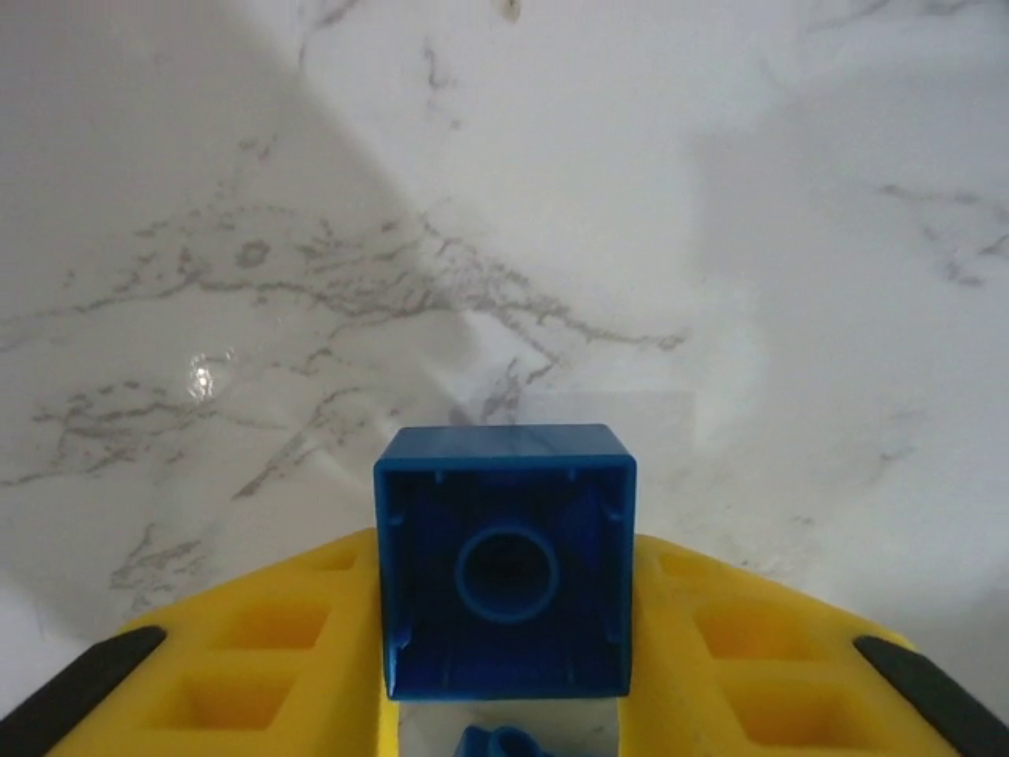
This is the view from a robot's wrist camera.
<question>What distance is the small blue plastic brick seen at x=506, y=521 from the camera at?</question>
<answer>7.9 cm</answer>
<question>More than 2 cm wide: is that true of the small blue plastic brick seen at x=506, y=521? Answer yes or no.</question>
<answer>Yes</answer>
